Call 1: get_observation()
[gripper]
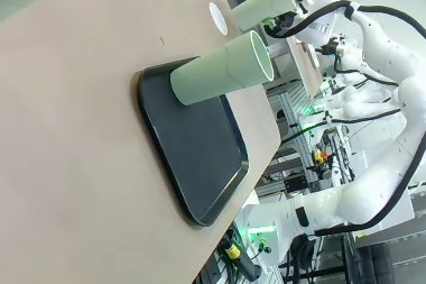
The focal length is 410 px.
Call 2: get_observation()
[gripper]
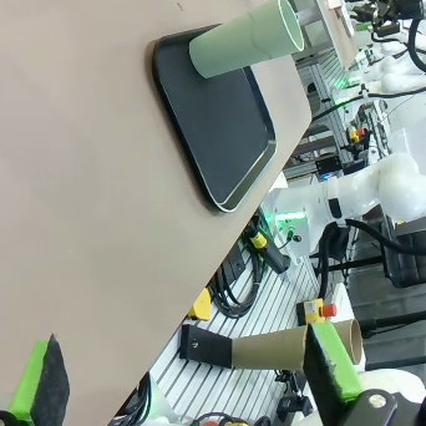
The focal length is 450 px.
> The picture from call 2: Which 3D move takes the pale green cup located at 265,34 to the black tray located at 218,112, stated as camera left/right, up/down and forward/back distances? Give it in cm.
Left 5.7 cm, then down 8.9 cm, then forward 12.3 cm
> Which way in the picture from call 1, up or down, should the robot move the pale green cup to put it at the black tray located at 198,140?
Down
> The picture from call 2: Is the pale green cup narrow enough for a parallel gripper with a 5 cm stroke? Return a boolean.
False
